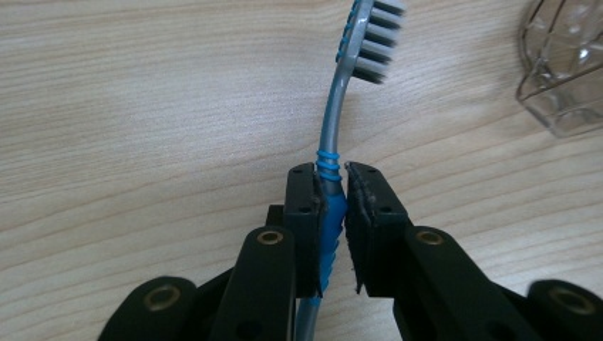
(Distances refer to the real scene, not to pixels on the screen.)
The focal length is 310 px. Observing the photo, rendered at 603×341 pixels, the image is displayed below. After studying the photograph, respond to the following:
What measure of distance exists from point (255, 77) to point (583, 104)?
127 millimetres

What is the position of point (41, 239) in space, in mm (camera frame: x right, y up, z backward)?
(-104, -28, -123)

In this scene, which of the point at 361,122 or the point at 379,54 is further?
the point at 361,122

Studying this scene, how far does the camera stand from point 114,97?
0.13 metres

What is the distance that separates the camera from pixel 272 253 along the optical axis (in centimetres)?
6.6

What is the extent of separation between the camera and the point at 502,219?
0.13 metres

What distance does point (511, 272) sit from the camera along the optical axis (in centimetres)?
13.0

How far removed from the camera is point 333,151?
0.309 feet

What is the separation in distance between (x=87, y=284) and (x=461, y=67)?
7.33 inches

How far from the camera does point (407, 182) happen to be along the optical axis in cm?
13.4

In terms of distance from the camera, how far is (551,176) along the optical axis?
0.14 meters

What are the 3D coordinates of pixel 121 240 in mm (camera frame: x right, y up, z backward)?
(-73, -28, -124)

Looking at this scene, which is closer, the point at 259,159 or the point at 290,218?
the point at 290,218

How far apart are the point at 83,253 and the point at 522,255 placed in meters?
0.18

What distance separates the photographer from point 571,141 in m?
0.14

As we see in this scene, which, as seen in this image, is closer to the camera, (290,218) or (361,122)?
(290,218)

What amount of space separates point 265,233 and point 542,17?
152mm
